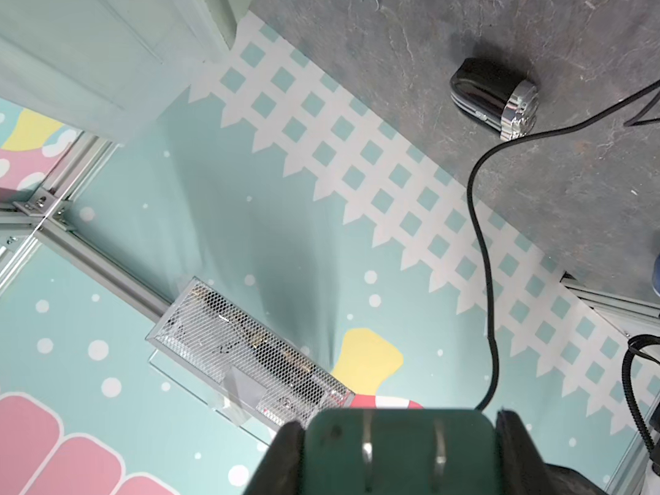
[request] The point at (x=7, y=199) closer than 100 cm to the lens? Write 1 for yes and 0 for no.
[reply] 1
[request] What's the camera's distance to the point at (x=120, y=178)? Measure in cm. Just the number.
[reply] 69.7
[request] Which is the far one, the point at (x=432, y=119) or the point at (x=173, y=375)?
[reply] point at (x=173, y=375)
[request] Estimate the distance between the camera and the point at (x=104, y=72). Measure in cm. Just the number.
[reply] 27.8
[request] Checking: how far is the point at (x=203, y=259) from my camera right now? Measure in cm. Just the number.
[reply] 69.9
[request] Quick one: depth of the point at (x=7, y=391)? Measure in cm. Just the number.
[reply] 70.9
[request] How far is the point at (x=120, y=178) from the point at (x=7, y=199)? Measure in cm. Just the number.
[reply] 13.4
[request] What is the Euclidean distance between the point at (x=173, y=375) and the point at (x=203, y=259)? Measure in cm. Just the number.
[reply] 17.2
